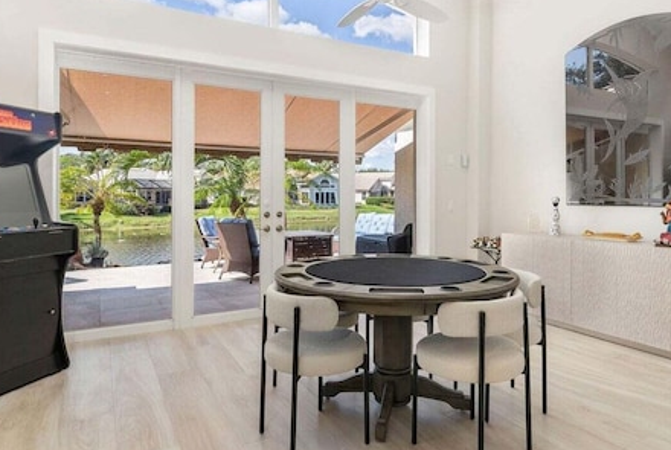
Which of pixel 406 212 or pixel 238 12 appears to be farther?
pixel 406 212

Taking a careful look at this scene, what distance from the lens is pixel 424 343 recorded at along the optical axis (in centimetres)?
254

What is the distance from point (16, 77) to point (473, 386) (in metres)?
3.97

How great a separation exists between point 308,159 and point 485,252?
7.35ft

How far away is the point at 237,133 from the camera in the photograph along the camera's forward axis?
4.80 meters

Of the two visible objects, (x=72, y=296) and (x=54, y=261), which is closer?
(x=54, y=261)

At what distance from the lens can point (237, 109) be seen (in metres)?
4.81

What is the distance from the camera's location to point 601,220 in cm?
454

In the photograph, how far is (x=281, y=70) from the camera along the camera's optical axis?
4729 millimetres

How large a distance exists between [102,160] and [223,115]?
3.77 ft

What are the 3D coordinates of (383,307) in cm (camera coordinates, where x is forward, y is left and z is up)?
(231, -23, -39)

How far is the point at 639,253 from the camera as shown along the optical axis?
3.76 m

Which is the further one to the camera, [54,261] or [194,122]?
[194,122]

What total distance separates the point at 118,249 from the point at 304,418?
8.26 ft

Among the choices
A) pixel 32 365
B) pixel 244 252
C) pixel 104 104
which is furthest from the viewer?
pixel 244 252

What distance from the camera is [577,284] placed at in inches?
169

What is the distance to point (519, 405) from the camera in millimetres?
2884

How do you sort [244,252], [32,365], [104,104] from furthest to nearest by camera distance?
[244,252] → [104,104] → [32,365]

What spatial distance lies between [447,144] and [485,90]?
82 cm

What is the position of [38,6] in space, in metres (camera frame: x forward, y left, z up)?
(3.83, 2.31, 1.71)

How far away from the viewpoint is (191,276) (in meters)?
4.65

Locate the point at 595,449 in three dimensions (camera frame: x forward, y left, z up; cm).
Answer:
(237, -129, -110)

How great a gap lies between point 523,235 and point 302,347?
311 centimetres
